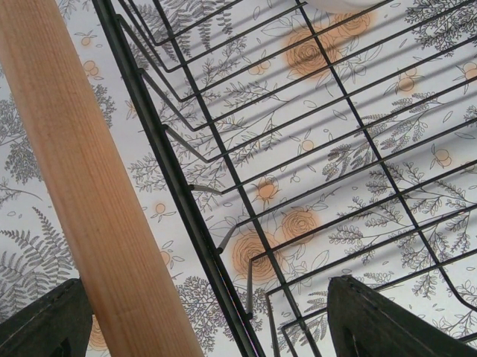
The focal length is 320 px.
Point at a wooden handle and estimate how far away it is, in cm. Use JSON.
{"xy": [132, 293], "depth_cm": 7.7}
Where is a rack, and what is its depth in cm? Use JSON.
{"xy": [162, 61], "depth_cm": 28.3}
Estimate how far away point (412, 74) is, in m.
0.25
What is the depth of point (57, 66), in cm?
8.9
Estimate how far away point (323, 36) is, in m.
0.26
